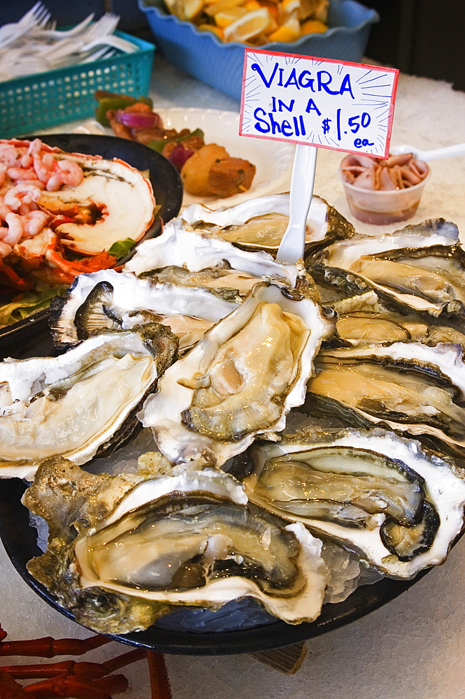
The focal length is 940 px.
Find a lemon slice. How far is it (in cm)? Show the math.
Pixel: (248, 26)
Edges: (224, 38), (269, 14)
Apparent span = √((269 - 224)² + (38 - 14)²) = 51 px
True span ≈ 5.3 cm
Depth = focal length · true span / apparent span = 940 · 5.3 / 51 = 97.7 cm
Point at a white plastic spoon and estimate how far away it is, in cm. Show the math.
Pixel: (298, 203)
Edges: (290, 261), (308, 146)
Apparent span = √((308 - 290)² + (261 - 146)²) = 116 px
True span ≈ 7.9 cm
Depth = focal length · true span / apparent span = 940 · 7.9 / 116 = 64.0 cm
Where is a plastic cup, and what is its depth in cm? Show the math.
Pixel: (383, 202)
Edges: (347, 202), (419, 201)
Apparent span = √((419 - 347)² + (202 - 201)²) = 72 px
True span ≈ 6.2 cm
Depth = focal length · true span / apparent span = 940 · 6.2 / 72 = 80.9 cm
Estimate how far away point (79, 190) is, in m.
0.834
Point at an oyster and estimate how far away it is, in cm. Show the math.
Pixel: (168, 550)
Edges: (26, 504), (326, 569)
Apparent span = √((326 - 26)² + (569 - 504)²) = 307 px
True span ≈ 17.1 cm
Depth = focal length · true span / apparent span = 940 · 17.1 / 307 = 52.4 cm
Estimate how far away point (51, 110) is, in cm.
101.2
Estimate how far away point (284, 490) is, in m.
0.559
